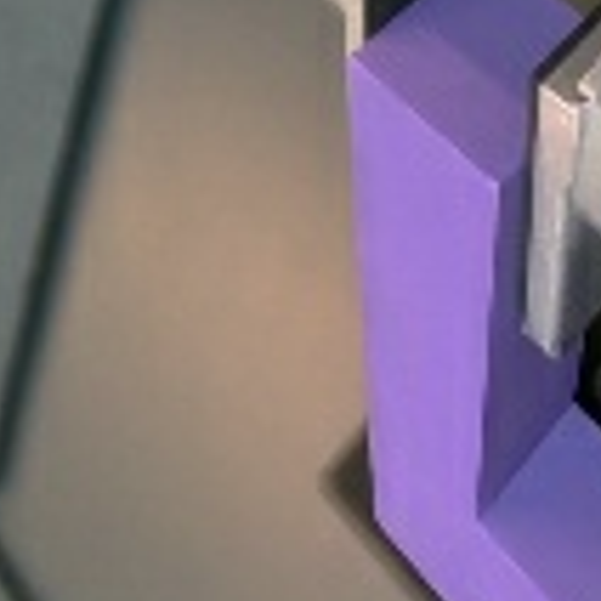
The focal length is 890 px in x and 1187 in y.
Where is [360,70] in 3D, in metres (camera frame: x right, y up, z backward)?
(0.009, 0.026, -0.135)

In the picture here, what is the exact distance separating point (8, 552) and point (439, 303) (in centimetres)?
28.0

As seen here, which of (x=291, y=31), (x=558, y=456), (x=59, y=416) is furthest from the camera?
(x=59, y=416)

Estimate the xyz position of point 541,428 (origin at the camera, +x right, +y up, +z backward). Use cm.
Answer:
(4.7, -1.9, -16.9)

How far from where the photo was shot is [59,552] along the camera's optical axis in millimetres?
352

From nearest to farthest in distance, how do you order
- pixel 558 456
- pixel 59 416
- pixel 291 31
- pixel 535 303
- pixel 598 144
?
pixel 598 144, pixel 535 303, pixel 558 456, pixel 291 31, pixel 59 416

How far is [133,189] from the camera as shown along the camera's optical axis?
0.313 m

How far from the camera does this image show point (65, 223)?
337 millimetres

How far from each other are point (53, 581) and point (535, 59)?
283mm

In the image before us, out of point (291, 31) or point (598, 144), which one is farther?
point (291, 31)

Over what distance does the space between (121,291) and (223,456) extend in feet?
0.196

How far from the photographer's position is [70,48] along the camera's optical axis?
1.018 ft

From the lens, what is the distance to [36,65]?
31.3cm

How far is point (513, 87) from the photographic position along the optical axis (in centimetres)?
12.7

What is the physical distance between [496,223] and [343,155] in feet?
0.454

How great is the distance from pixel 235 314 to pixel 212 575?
0.068m

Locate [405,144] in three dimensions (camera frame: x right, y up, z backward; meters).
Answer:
(0.016, 0.017, -0.132)

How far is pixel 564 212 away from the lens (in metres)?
0.118

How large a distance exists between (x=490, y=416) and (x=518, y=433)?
16mm

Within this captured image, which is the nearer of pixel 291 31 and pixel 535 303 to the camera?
pixel 535 303

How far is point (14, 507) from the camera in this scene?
1.210ft

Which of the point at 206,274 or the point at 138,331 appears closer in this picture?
the point at 206,274

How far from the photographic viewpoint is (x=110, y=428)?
328 mm
